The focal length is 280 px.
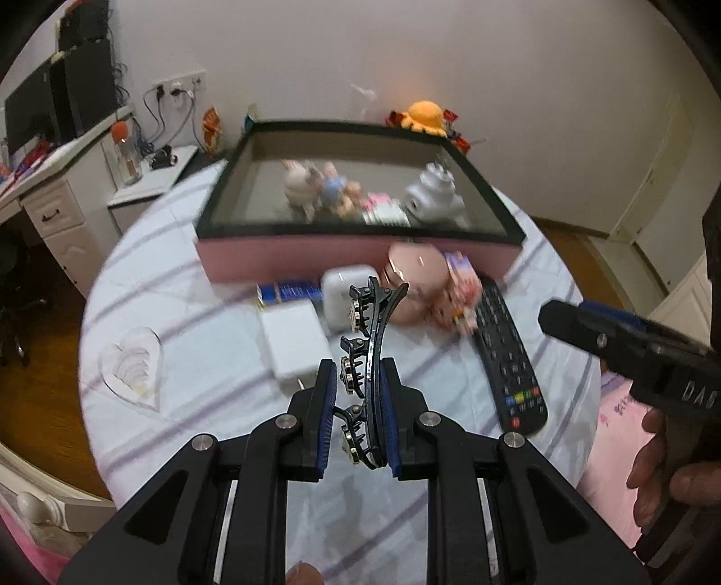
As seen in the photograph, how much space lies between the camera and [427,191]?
27.1cm

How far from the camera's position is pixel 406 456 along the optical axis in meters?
0.065

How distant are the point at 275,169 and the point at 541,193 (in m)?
1.903

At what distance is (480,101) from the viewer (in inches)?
38.93

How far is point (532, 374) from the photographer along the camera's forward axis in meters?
0.186

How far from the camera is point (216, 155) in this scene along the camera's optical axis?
3.128 feet

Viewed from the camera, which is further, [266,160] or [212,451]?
[266,160]

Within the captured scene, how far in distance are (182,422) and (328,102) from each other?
47.61 inches

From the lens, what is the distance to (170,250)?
22.9cm

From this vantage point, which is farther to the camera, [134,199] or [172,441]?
[134,199]

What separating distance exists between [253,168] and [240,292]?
0.209 m

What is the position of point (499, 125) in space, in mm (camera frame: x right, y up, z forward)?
(758, 889, 1100)

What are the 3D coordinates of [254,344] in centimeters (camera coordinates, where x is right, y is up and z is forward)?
(-7.1, -3.4, 18.8)

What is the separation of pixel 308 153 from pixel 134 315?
0.306 m

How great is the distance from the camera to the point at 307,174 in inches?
9.51

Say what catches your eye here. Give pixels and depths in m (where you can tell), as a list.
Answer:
- doll (333, 191): 0.251 m
- white plug adapter (433, 198): 0.273 m
- pink box (361, 259): 0.219 m
- earbud case (345, 293)
- black hair clip (367, 342)
- white charger (295, 342): 0.175 m

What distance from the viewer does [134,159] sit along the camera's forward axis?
2.379 feet

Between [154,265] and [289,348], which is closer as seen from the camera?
[289,348]
